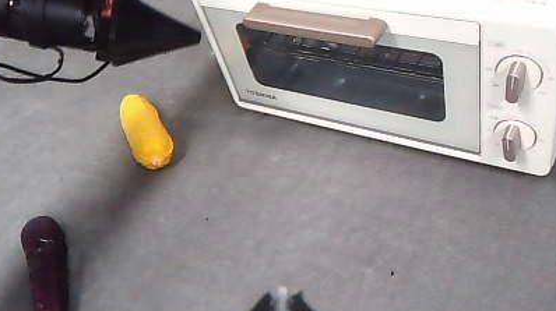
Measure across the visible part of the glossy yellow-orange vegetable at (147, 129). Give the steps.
Actual size ≈ 4.7 cm
Endpoints: (126, 138), (163, 124)
Size in pixels = √((163 - 126)² + (138 - 124)²) = 40 px
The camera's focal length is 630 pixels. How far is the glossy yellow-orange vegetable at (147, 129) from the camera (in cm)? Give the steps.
Distance = focal length · actual size / size in pixels = 630 · 4.7 / 40 = 74.0 cm
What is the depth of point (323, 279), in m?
0.616
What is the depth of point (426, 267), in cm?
59.9
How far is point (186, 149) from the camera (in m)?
0.768
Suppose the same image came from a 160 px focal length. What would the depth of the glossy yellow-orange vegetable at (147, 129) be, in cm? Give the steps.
Distance = focal length · actual size / size in pixels = 160 · 4.7 / 40 = 18.8 cm
